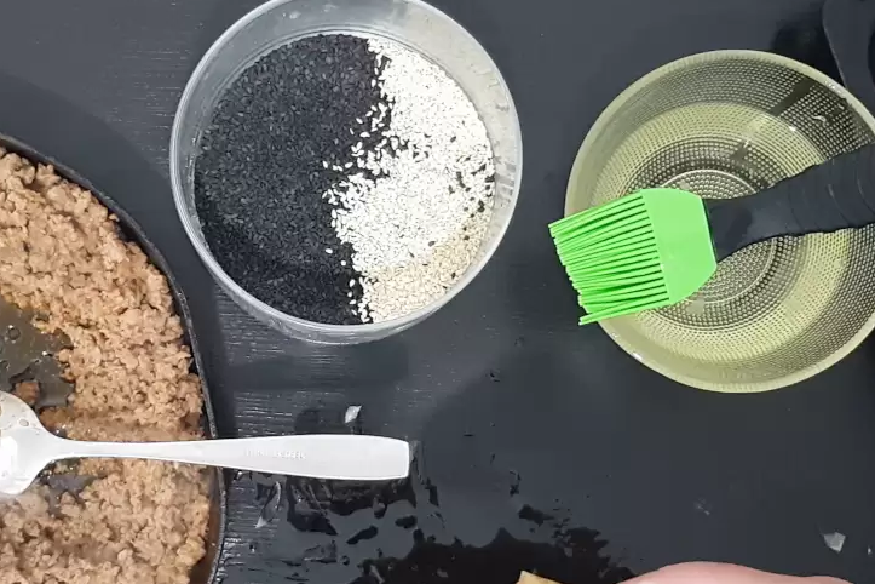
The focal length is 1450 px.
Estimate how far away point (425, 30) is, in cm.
57.2
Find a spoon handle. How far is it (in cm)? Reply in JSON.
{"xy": [271, 453], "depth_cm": 52.5}
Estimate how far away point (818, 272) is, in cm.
57.4
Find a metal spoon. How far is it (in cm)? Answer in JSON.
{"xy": [26, 446], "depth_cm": 54.0}
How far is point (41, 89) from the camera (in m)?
0.591
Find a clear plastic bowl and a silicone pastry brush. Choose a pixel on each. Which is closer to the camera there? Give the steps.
Clear plastic bowl: at (358, 23), depth ~ 58.4 cm
Silicone pastry brush: at (800, 204), depth ~ 51.9 cm
Depths: 51.9 < 58.4
Closer: silicone pastry brush
